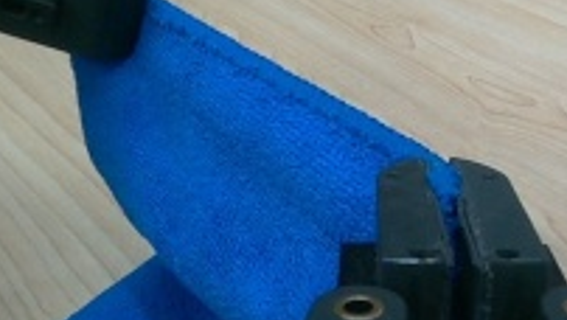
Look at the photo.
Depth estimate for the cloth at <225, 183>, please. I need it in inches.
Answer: 6.0 inches.
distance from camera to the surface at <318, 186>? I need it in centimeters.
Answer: 10.9 centimeters.
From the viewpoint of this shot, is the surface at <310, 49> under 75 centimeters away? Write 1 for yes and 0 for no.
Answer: 1
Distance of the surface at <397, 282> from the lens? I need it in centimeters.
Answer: 7.1 centimeters.
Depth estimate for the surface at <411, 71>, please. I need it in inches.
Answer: 11.9 inches.
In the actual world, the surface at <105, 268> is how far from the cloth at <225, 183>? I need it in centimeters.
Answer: 12.5 centimeters.
